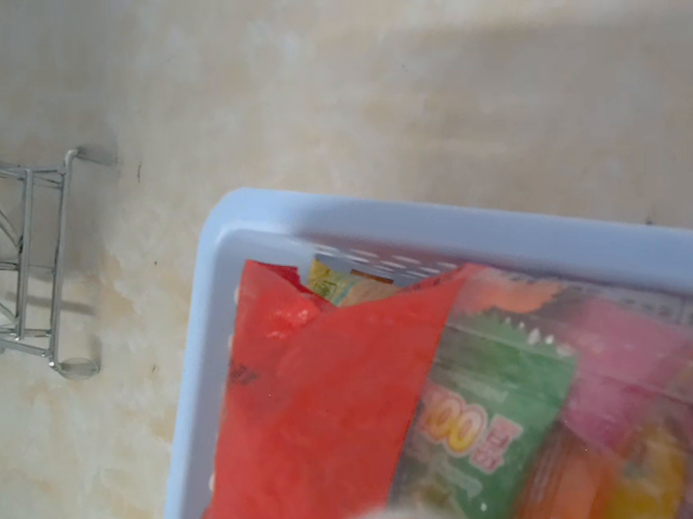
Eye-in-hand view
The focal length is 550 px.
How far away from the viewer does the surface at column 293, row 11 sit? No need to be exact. It's about 30 centimeters away.
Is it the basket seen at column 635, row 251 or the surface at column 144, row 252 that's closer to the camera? The basket seen at column 635, row 251 is in front.
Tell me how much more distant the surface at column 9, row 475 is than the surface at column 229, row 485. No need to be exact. Close to 32 centimeters.
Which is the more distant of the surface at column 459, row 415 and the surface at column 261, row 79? the surface at column 261, row 79
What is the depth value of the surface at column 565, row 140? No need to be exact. The depth is 20 centimeters.
